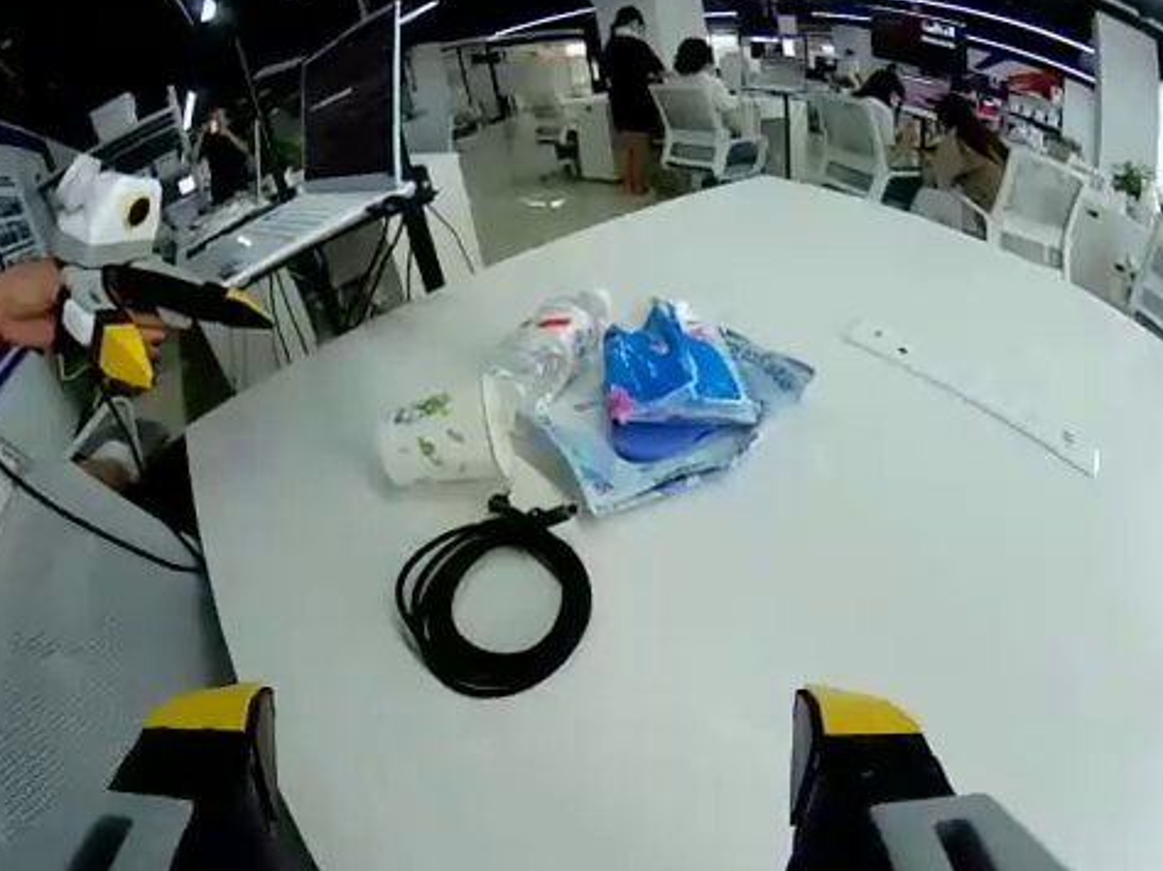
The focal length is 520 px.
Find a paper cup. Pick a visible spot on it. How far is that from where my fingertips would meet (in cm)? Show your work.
Where the fingertips would meet: pixel (565, 673), depth ~ 12.8 cm
Paper cup: pixel (437, 440), depth ~ 33.1 cm
Forward = object depth - fingertip depth = 33.1 - 12.8 = 20.3 cm
Right of the fingertips ~ -6.6 cm
Down from the fingertips ~ -7.0 cm
Straight-line distance = sqrt(forward**2 + right**2 + down**2) = sqrt(20.3**2 + (-6.6)**2 + (-7.0)**2) = 22.5 cm
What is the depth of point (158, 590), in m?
0.292
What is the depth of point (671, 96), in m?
2.284
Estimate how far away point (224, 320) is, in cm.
34.5
